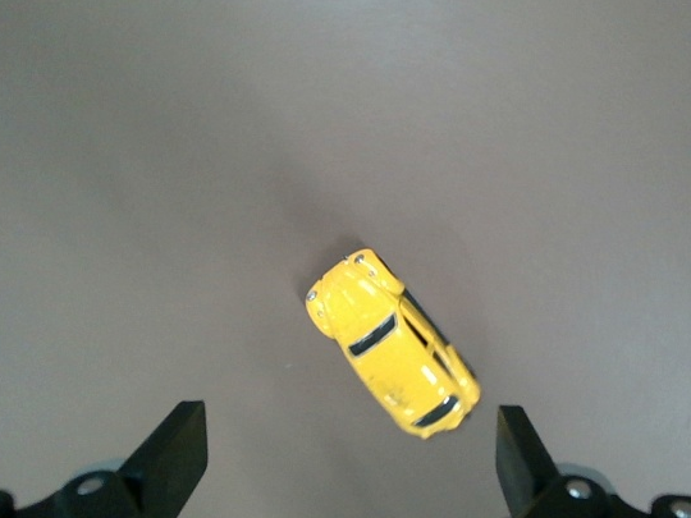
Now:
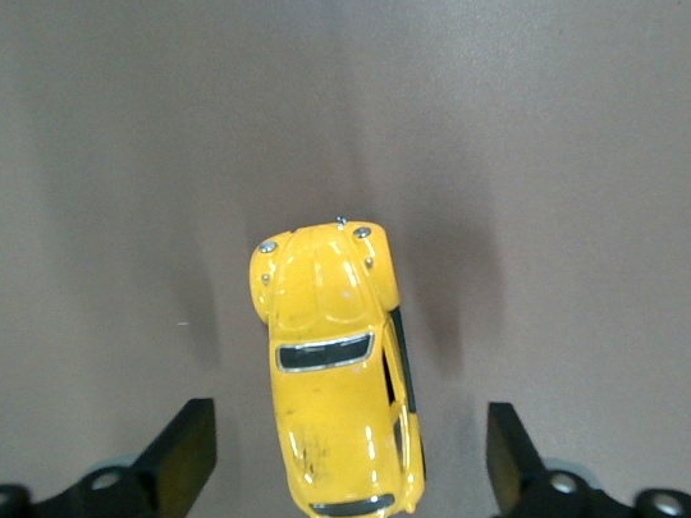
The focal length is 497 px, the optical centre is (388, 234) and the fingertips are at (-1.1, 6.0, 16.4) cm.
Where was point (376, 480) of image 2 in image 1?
[443, 391]
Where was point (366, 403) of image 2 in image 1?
[409, 352]
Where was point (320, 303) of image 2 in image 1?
[357, 311]
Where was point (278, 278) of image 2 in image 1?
[326, 310]
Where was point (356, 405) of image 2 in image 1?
[404, 355]
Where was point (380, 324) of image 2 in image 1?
[396, 304]
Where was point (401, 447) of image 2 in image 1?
[444, 366]
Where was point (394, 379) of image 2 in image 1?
[421, 331]
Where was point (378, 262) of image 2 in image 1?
[377, 271]
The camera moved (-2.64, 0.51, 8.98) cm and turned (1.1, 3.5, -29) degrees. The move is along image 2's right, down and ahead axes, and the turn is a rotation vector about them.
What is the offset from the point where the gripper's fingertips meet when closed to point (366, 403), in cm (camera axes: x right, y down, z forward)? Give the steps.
In image 1: (409, 352)
Lens distortion: small
With the camera's turn undone = (409, 352) rotated by (-1.1, -3.5, 29) degrees = (317, 350)
Shift in y = 350 − 403 = -53 px
Pixels from centre = 350 − 234 = 116 px
Depth = (focal length × move down − pixels from centre × move ahead) / shift = (497 × 0.51 − 116 × 8.98) / (-53) = (253.47 − 1041.68) / (-53) = -788.21 / (-53) = 14.9 cm
Right of the camera = (x − centre x) × depth / focal length = (366 − 388) × 14.9 / 497 = -0.7 cm
Down from the camera = (y − centre y) × depth / focal length = (403 − 234) × 14.9 / 497 = 5.1 cm
Offset = (right, down, depth) − fingertips = (-0.7, 5.1, 14.9) − (-1.1, 6.0, 16.4) = (0.4, -0.9, -1.5) cm
Would closing now pinch that exact spot? maybe
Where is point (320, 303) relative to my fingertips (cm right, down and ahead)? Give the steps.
In image 1: (357, 311)
Lens distortion: small
With the camera's turn undone = (357, 311) rotated by (-1.1, -3.5, 29) degrees = (291, 288)
Shift in x = 291 − 320 = -29 px
Pixels from centre = 291 − 388 = -97 px
Depth = (focal length × move right − pixels from centre × move ahead) / shift = (497 × (-2.64) − (-97) × 8.98) / (-29) = (-1312.08 − (-871.06)) / (-29) = -441.02 / (-29) = 15.2 cm
Right of the camera = (x − centre x) × depth / focal length = (320 − 388) × 15.2 / 497 = -2.1 cm
Down from the camera = (y − centre y) × depth / focal length = (303 − 234) × 15.2 / 497 = 2.1 cm
Offset = (right, down, depth) − fingertips = (-2.1, 2.1, 15.2) − (-1.1, 6.0, 16.4) = (-1.0, -3.9, -1.2) cm
Would closing now pinch that exact spot? no
